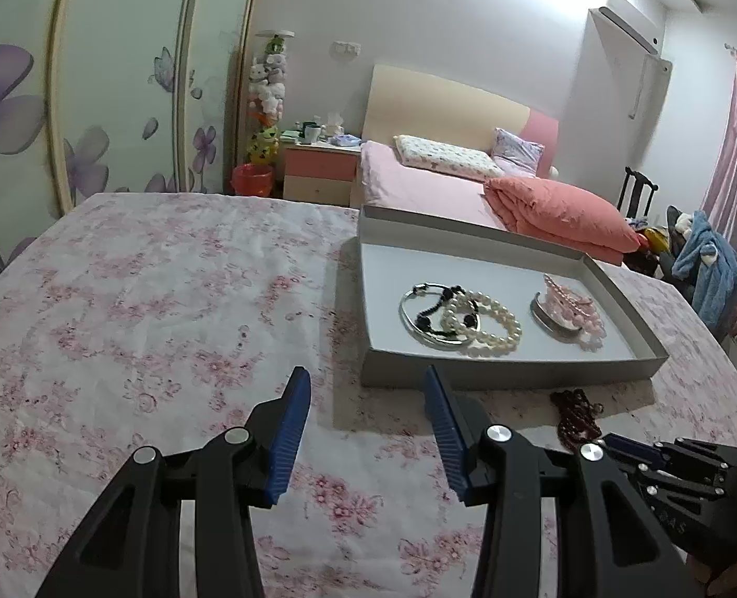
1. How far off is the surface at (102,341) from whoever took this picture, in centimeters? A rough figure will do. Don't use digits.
seventeen centimetres
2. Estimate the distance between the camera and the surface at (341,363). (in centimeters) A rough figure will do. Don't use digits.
twenty-one centimetres
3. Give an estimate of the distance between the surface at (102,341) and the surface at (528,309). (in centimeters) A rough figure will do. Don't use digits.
thirty-eight centimetres
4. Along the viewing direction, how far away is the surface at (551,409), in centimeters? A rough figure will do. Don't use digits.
twenty centimetres
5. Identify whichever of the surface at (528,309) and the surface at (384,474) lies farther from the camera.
the surface at (528,309)
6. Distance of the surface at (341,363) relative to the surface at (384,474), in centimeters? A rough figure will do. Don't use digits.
eight centimetres
